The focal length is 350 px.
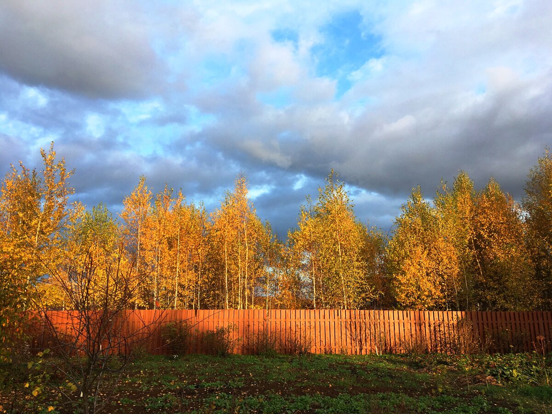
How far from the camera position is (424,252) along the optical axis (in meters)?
20.3

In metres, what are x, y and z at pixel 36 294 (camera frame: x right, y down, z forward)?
(-3.17, 1.15, 4.64)

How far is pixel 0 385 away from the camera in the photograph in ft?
14.3

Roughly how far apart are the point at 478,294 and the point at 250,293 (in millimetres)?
14963

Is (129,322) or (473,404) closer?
(473,404)

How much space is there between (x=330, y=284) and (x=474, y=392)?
10.5 metres

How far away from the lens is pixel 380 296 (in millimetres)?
30062

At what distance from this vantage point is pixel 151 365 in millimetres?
9773

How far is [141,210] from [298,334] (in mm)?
11858

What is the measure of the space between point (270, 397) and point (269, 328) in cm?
690

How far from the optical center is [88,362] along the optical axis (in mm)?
3340

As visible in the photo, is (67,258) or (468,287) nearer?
(67,258)

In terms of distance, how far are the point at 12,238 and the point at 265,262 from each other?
15.2 m

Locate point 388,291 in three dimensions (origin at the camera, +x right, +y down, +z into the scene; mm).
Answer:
(8738, 6594, 27219)

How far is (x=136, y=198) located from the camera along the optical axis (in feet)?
65.1

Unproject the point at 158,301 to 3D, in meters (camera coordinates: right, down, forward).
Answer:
(-6.87, 5.52, 20.55)

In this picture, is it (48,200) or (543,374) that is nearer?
(543,374)

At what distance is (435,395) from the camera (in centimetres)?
685

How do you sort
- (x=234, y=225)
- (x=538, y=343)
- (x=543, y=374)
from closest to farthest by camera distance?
1. (x=543, y=374)
2. (x=538, y=343)
3. (x=234, y=225)

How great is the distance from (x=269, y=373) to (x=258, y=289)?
16.7 meters

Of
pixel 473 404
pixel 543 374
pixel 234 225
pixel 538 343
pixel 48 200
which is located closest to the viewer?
pixel 473 404

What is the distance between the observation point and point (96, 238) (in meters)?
16.9

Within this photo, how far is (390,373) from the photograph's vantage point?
9.02m
